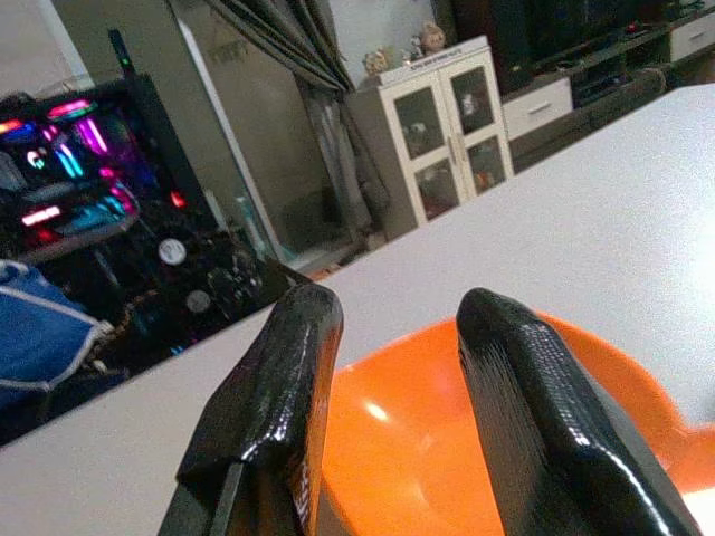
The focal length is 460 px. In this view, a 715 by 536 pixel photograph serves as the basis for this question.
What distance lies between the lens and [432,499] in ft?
0.863

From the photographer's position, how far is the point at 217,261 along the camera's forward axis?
875 millimetres

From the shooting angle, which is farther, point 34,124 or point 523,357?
point 34,124

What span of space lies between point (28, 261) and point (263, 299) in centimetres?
44.4

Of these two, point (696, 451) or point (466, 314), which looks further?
point (696, 451)

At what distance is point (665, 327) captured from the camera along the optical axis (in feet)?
1.096

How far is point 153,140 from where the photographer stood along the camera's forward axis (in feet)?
3.190

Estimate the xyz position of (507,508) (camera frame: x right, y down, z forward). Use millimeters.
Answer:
(25, 42, 77)

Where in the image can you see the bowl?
[447, 448]

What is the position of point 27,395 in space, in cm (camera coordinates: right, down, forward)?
(-43.7, 16.9, 58.6)

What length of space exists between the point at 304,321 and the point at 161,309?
0.851m

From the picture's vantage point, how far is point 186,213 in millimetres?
981

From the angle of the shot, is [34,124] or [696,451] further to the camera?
[34,124]

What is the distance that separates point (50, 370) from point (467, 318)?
0.682 metres

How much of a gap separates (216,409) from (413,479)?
245 millimetres

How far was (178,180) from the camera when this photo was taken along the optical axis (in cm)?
100.3

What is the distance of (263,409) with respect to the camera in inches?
2.38

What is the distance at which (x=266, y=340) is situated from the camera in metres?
0.074
